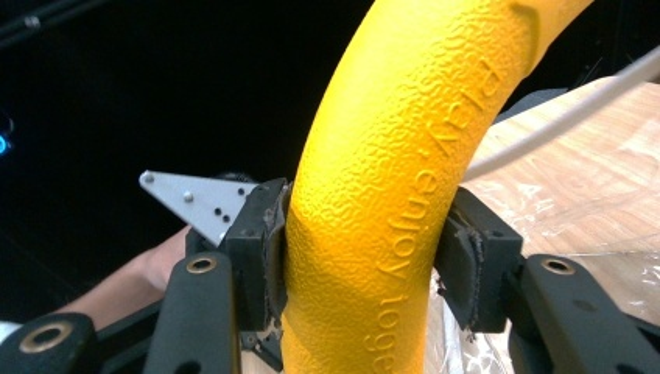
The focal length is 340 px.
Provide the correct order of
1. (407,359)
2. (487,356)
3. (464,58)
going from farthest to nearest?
(487,356), (407,359), (464,58)

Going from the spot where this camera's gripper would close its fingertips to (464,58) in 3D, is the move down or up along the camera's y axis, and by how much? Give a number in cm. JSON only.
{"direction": "up", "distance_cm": 3.1}

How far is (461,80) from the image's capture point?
2.62 inches

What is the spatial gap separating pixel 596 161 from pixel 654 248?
4.92 inches

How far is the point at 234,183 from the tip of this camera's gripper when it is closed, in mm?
143

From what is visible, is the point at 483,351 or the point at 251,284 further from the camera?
the point at 483,351

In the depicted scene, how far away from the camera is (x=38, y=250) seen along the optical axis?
113.3 centimetres

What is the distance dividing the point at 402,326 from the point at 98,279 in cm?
153.9

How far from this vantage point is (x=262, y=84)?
1075mm

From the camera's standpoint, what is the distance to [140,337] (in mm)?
67

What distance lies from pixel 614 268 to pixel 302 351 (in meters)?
0.303

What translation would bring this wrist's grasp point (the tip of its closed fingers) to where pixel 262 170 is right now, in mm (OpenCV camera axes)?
(-256, -65, 1135)

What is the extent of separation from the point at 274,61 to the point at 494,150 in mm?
790

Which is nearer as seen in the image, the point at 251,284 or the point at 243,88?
the point at 251,284

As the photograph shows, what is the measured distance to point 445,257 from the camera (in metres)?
0.082

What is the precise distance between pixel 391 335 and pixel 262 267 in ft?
0.117

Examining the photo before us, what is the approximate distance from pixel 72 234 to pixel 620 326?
1.505 metres

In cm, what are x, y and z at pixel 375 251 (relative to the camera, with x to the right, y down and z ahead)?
(1.0, 1.4, 7.5)

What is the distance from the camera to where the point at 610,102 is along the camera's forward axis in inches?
16.48

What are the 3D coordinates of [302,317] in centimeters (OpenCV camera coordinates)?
(-0.7, 3.3, 8.5)

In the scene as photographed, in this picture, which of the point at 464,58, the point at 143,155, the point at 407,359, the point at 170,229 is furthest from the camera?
the point at 170,229

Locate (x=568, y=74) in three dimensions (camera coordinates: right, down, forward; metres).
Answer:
(0.839, -0.394, 1.175)

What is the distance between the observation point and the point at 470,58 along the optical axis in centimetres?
6.6

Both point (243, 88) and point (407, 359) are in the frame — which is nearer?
point (407, 359)

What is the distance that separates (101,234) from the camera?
123.3cm

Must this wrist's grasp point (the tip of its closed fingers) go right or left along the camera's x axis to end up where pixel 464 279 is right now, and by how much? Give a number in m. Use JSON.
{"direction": "right", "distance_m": 0.021}

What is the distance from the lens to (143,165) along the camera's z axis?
1130 millimetres
